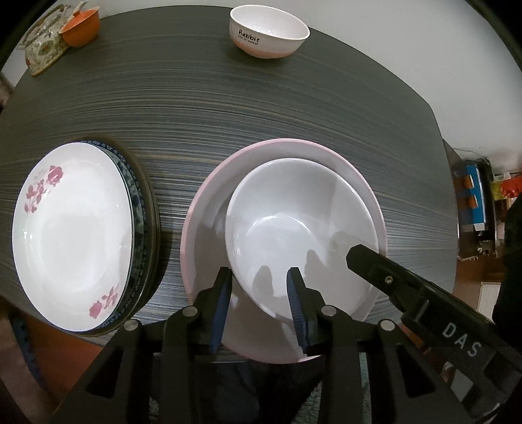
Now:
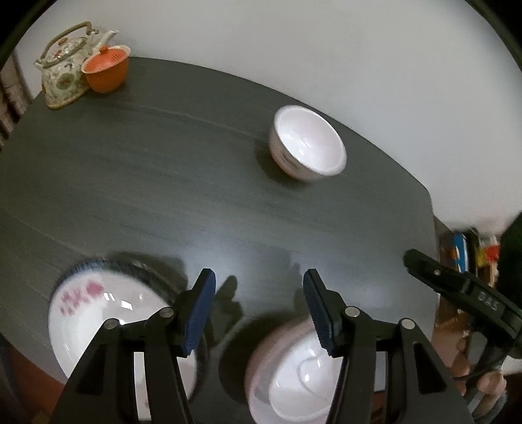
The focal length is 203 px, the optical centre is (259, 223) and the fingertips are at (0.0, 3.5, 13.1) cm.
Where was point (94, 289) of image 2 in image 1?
[55, 176]
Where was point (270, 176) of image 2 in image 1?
[236, 59]
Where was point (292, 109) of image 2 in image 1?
[247, 6]
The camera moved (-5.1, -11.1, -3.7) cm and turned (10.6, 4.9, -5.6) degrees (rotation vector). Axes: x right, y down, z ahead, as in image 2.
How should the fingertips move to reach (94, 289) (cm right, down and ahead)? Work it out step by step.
In image 1: (55, 176)
Lens distortion: too large to triangulate
Depth by eye ≈ 14.0 cm
Right of the camera ≈ -16.0 cm
Down from the camera ≈ 6.4 cm
Offset = (right, down, depth) − fingertips = (-16.0, 6.4, 14.0) − (0.0, 3.5, 13.1) = (-16.0, 2.9, 0.9) cm
Would the fingertips close on that exact spot? no
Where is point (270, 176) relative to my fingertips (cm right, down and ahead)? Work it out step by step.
In image 1: (236, 59)
Lens distortion: too large to triangulate
Depth by eye ≈ 26.1 cm
Right of the camera = (x − centre x) × depth ÷ focal length = (270 − 259) × 26.1 ÷ 203 = 1.4 cm
Down from the camera = (y − centre y) × depth ÷ focal length = (176 − 223) × 26.1 ÷ 203 = -6.0 cm
Offset = (right, down, depth) − fingertips = (1.4, -6.0, 26.1) − (0.0, 3.5, 13.1) = (1.4, -9.5, 13.0) cm
Would the fingertips close on that exact spot? no
